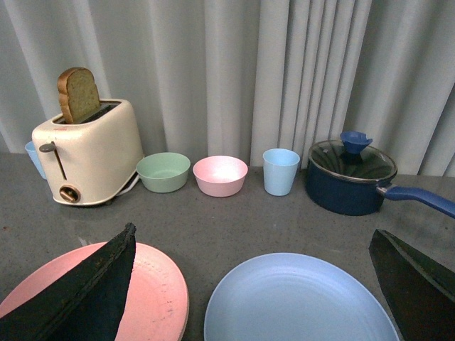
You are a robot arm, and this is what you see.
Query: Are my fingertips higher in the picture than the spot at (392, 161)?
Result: No.
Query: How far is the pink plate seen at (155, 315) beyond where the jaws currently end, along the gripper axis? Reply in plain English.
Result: Counting only the direction the gripper points, the pink plate seen at (155, 315) is ahead of the jaw tips by 14.1 centimetres.
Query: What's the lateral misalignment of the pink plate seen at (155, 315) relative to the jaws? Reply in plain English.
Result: The left-right offset of the pink plate seen at (155, 315) with respect to the end effector is 10.0 centimetres to the left.
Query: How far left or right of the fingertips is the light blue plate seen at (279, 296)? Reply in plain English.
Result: The side offset from the fingertips to the light blue plate seen at (279, 296) works out to 6.2 centimetres to the right.
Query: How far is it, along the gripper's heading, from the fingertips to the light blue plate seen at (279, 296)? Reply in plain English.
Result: Looking down the gripper's axis, the fingertips are behind the light blue plate seen at (279, 296) by 17.4 centimetres.
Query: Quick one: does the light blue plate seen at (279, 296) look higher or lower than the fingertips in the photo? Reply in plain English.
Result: In the photo, the light blue plate seen at (279, 296) appears lower than the fingertips.
